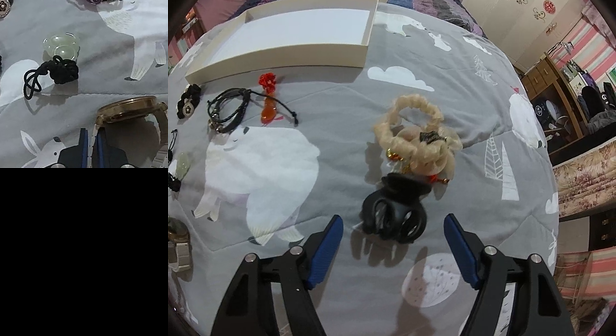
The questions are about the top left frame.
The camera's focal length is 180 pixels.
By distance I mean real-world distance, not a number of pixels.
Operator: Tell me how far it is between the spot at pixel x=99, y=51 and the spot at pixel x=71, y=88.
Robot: 0.044 m
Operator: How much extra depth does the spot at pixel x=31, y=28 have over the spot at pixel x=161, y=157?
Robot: 0.052 m
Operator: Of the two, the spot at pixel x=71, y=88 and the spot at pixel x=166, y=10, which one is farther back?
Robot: The spot at pixel x=166, y=10
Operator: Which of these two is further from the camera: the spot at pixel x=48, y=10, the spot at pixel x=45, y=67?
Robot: The spot at pixel x=48, y=10
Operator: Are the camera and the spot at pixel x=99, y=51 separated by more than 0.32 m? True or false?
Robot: False
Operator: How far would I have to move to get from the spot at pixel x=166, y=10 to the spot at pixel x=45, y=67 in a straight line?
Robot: 0.167 m
